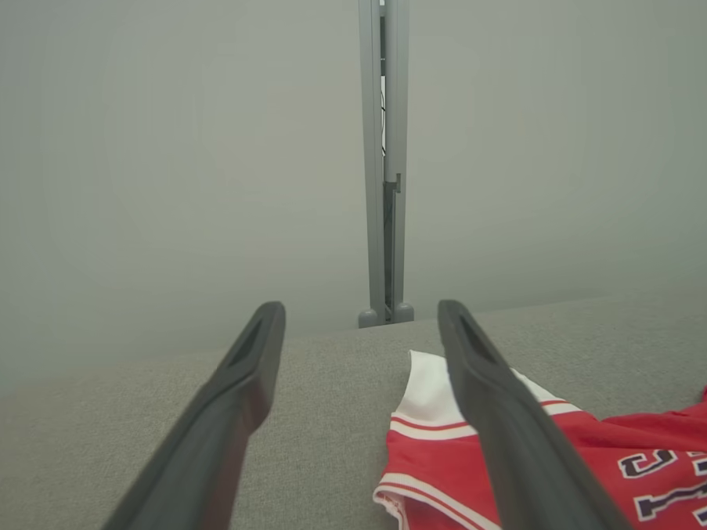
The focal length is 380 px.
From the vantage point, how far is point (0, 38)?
53.4 centimetres

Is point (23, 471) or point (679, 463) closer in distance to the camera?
point (679, 463)

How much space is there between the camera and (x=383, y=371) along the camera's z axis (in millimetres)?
382

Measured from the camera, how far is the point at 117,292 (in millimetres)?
694

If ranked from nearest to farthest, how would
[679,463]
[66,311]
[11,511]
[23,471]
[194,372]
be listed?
[679,463]
[11,511]
[23,471]
[194,372]
[66,311]

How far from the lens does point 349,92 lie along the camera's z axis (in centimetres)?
62.0

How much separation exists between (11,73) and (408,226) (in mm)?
648

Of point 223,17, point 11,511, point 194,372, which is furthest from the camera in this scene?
point 223,17

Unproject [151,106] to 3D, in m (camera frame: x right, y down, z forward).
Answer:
(-0.303, -0.238, 0.593)

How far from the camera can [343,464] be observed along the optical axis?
0.28 metres

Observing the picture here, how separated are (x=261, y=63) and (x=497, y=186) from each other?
452 millimetres

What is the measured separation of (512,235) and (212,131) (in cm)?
57.3

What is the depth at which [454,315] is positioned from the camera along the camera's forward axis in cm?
9.7

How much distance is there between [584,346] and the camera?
397mm

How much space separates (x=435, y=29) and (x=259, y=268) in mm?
490

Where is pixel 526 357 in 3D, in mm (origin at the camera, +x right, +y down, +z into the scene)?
(179, 96, 386)

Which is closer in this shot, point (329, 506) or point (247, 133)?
point (329, 506)

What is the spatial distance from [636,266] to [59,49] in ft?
3.65

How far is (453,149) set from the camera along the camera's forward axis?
681 millimetres

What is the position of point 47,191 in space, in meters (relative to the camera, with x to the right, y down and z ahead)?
(-0.484, -0.117, 0.617)

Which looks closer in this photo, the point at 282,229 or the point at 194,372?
the point at 194,372

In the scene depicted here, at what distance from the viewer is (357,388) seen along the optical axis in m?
0.36

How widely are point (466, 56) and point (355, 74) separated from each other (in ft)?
0.60
